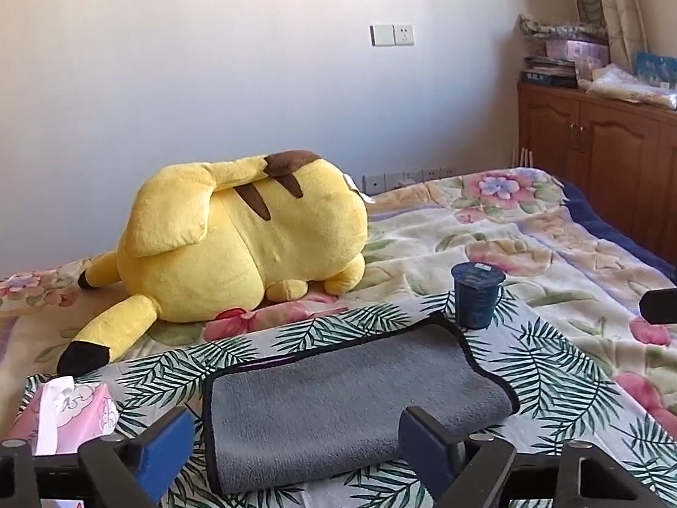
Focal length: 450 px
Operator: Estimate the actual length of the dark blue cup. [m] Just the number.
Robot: 0.084
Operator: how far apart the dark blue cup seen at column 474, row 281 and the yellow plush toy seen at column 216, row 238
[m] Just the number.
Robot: 0.351
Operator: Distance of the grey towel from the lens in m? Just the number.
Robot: 0.433
